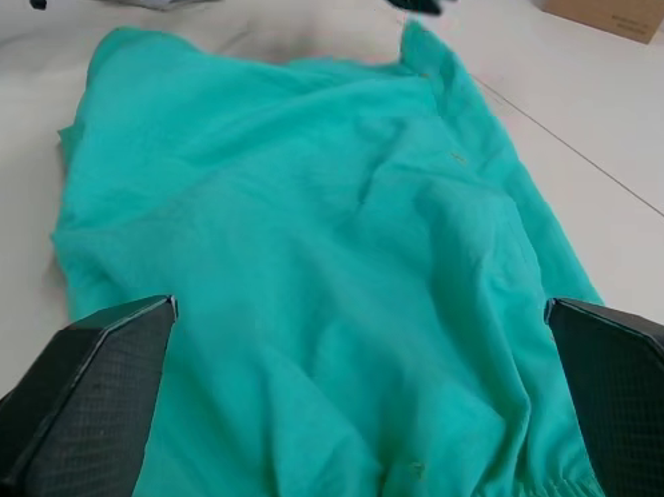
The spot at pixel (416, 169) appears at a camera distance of 26.5 centimetres.
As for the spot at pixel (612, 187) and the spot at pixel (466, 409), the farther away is the spot at pixel (612, 187).
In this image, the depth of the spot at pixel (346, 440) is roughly 15.0 centimetres.
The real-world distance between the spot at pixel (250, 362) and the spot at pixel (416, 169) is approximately 14.4 centimetres.
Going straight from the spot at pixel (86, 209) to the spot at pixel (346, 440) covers 14.6 centimetres.
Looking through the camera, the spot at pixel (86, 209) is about 22.0 centimetres away.
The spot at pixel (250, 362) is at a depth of 16.3 centimetres.
